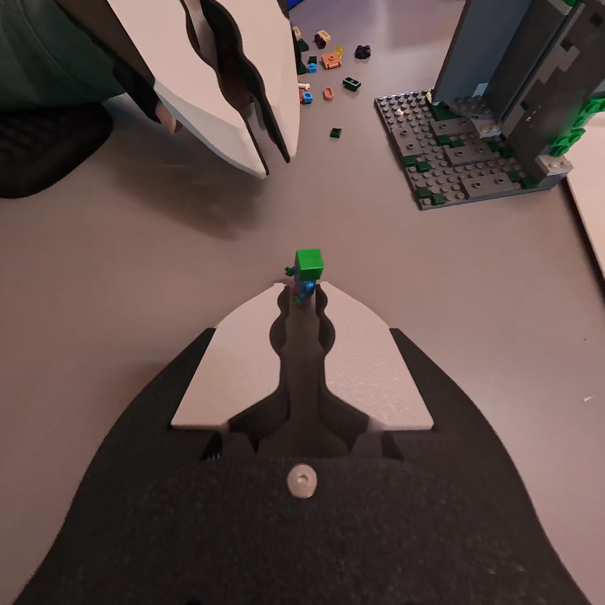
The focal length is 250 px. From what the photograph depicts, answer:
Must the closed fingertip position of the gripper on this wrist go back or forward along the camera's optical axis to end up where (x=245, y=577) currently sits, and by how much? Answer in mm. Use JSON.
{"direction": "back", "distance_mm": 106}

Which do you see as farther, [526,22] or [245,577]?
[526,22]

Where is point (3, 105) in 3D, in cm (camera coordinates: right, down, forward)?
(-25.8, -17.0, 21.9)

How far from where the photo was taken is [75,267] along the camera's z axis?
183 mm

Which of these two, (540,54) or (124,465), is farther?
(540,54)

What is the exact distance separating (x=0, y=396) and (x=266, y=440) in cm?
16.2

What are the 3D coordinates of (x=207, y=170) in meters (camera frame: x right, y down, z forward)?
(-0.079, -0.110, 0.212)

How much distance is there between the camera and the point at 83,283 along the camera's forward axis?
6.97 inches

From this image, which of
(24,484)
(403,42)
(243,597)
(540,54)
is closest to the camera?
(243,597)

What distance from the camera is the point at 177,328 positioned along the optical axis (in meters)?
0.16

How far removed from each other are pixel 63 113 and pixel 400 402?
0.35 meters

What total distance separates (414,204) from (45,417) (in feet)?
0.88

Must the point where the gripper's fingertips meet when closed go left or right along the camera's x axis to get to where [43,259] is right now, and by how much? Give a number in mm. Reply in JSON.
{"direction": "left", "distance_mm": 191}

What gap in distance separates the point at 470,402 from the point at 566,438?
111 mm

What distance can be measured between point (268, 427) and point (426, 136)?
241mm

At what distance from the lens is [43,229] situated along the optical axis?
198 mm

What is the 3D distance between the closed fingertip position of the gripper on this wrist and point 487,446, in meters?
0.10

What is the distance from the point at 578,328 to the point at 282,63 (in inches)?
8.20

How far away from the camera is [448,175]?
19.0 cm

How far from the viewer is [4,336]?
165mm

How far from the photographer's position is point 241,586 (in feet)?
0.12

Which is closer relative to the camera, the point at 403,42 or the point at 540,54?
the point at 540,54

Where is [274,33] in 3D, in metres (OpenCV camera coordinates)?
(-0.012, -0.117, 0.110)

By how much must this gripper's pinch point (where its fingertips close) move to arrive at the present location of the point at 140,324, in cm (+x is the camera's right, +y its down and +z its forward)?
(-10.5, 2.2, 1.9)

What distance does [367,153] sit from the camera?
0.682ft

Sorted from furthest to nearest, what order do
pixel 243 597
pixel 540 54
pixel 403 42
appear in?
pixel 403 42, pixel 540 54, pixel 243 597

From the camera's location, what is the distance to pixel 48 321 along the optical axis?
0.17 meters
